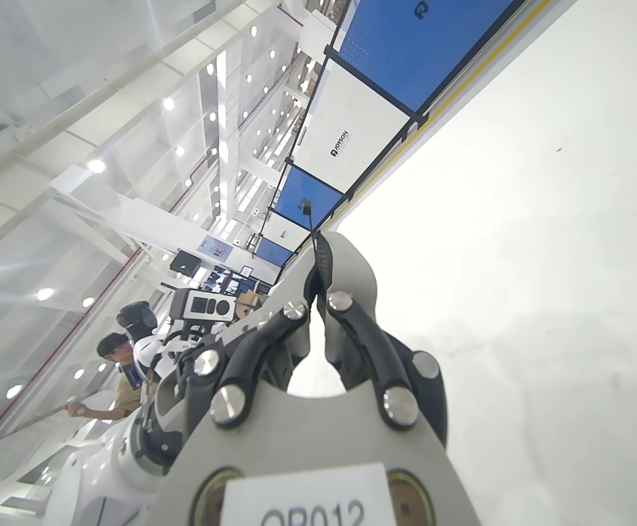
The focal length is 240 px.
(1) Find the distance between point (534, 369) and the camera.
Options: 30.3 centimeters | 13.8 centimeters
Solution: 13.8 centimeters
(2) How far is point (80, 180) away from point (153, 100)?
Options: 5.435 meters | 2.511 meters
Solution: 2.511 meters
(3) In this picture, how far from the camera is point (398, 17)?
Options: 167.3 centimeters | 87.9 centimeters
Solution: 167.3 centimeters
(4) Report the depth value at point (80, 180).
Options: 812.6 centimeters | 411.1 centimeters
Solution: 411.1 centimeters
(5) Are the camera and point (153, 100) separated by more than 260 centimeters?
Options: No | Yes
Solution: Yes
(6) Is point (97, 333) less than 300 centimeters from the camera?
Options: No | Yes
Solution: No
